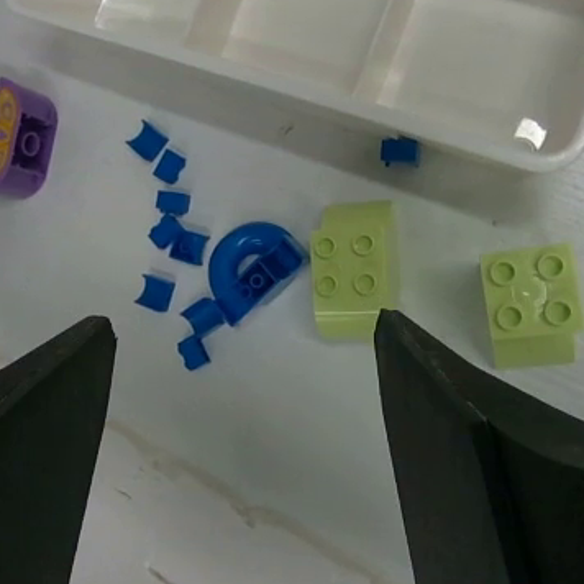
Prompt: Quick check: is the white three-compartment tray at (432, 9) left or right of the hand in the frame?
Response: right

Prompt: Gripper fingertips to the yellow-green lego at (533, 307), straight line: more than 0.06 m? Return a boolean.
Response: true

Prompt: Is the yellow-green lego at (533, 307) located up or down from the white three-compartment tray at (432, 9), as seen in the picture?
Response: down

